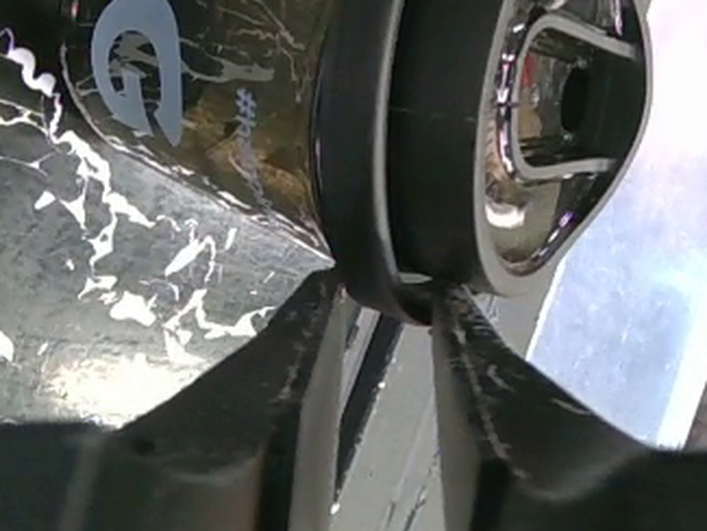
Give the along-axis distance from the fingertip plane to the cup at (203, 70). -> 2.4 cm
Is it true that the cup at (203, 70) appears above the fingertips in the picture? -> yes
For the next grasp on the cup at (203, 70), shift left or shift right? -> left
